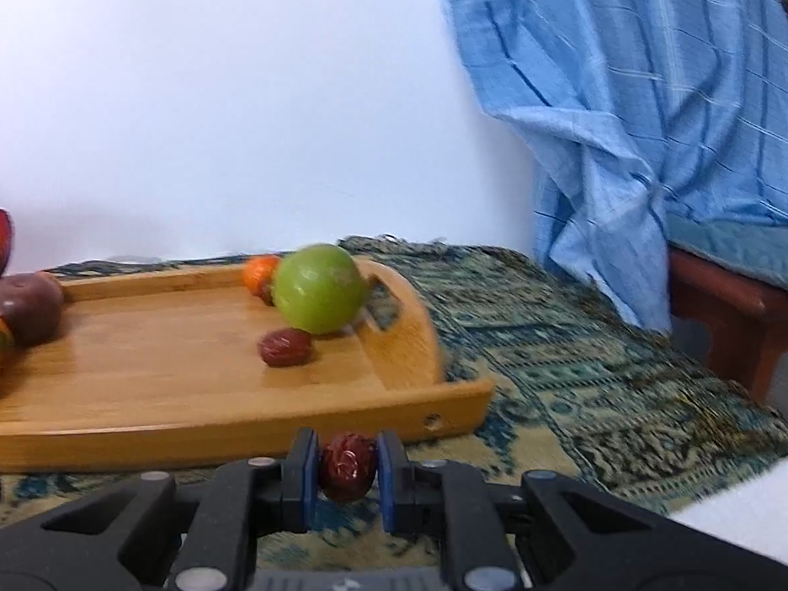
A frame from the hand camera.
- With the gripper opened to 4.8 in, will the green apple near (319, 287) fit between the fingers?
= Yes
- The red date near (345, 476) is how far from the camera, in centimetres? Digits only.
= 11.3
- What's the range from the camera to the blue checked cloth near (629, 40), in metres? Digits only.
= 0.579
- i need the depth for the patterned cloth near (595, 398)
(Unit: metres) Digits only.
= 0.264
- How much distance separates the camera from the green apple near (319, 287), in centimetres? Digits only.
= 30.1
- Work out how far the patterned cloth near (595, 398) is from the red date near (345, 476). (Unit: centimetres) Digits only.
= 21.1
